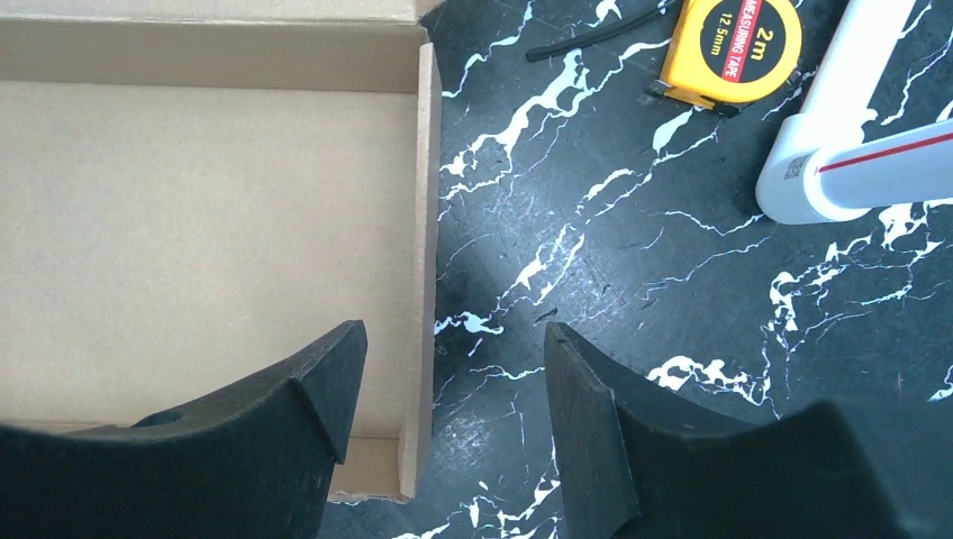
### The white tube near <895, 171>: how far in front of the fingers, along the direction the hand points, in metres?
approximately 0.047 metres

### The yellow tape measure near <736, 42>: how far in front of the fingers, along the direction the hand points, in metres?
approximately 0.144 metres

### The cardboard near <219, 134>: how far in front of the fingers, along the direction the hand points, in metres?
approximately 0.134 metres

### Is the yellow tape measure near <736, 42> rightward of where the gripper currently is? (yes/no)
yes

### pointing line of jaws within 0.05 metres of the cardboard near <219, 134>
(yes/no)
no

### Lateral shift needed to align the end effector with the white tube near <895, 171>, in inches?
5.9 inches right

